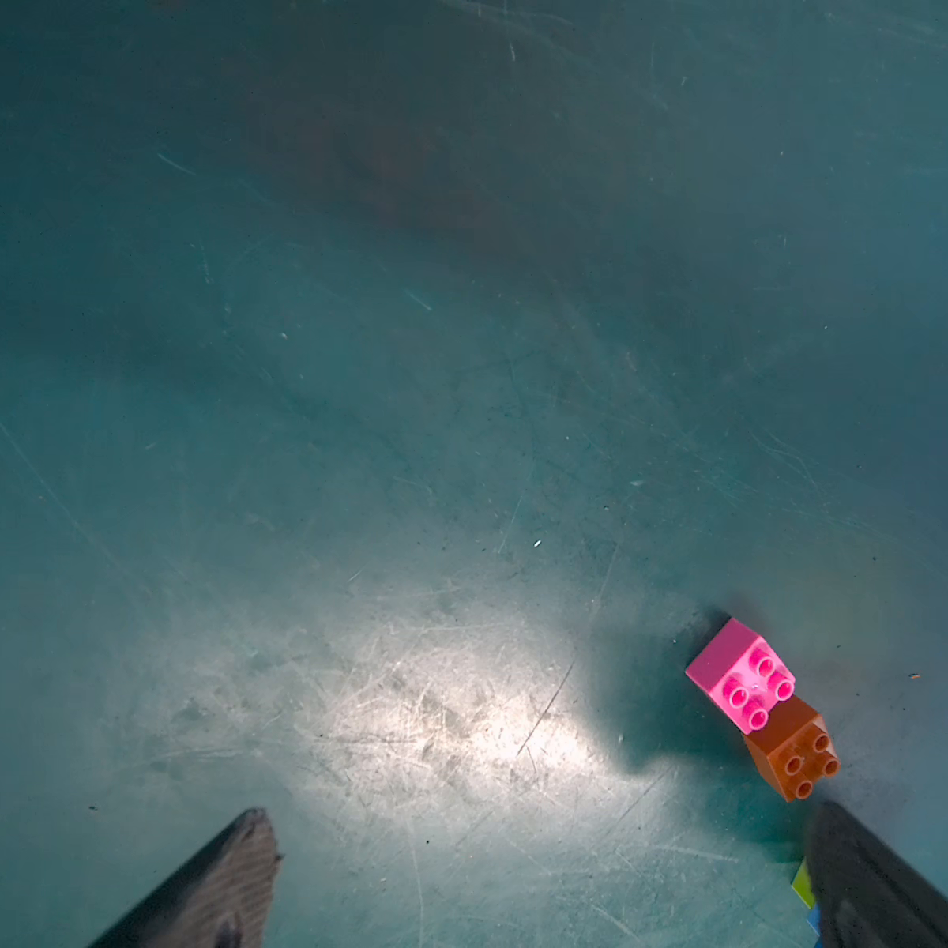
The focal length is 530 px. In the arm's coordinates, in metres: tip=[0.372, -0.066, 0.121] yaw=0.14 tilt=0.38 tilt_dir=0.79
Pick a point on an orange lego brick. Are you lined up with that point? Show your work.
Orange lego brick: pixel (789, 745)
Going straight down, the gripper lands at: (455, 568)
Offset right in the picture ~ 0.140 m
Offset up in the picture ~ -0.087 m
Picture right, in the arm's axes = (cos(yaw), sin(yaw)) = (cos(0.14), sin(0.14)) = (0.990, 0.140)
Picture up, in the arm's axes = (-sin(yaw), cos(yaw)) = (-0.140, 0.990)
Move = offset right * picture right + offset up * picture up = 0.140 * (0.990, 0.140) + (-0.087) * (-0.140, 0.990) = (0.151, -0.067) m
Target = tip + move = (0.372, -0.066) + (0.151, -0.067) = (0.523, -0.133) m
Length of the move = sqrt(0.151**2 + (-0.067)**2) = 0.165 m
Lined up (within 0.02 m)? 0.165 >= 0.02, so no
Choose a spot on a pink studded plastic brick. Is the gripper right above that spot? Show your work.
Pink studded plastic brick: pixel (736, 669)
Going straight down, the gripper lands at: (455, 568)
Offset right in the picture ~ 0.109 m
Offset up in the picture ~ -0.048 m
Picture right, in the arm's axes = (cos(yaw), sin(yaw)) = (cos(0.14), sin(0.14)) = (0.990, 0.140)
Picture up, in the arm's axes = (-sin(yaw), cos(yaw)) = (-0.140, 0.990)
Move = offset right * picture right + offset up * picture up = 0.109 * (0.990, 0.140) + (-0.048) * (-0.140, 0.990) = (0.115, -0.032) m
Target = tip + move = (0.372, -0.066) + (0.115, -0.032) = (0.487, -0.098) m
Length of the move = sqrt(0.115**2 + (-0.032)**2) = 0.119 m
Lined up (within 0.02 m)? 0.119 >= 0.02, so no
